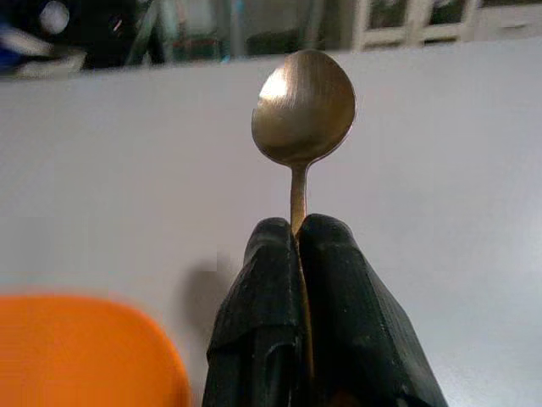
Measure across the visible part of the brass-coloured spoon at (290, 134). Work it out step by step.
True size ≈ 3.4 cm
Edges: (252, 115), (328, 154)
Size in pixels = √((328 − 252)² + (154 − 115)²) = 85 px
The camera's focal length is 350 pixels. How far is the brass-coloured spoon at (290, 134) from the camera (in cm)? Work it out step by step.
Distance = focal length × true size ÷ size in pixels = 350 × 3.4 ÷ 85 = 14.0 cm
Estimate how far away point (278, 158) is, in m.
0.131
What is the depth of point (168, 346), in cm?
14.3
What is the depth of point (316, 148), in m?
0.127
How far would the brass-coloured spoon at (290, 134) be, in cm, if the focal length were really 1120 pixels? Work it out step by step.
Distance = focal length × true size ÷ size in pixels = 1120 × 3.4 ÷ 85 = 44.8 cm
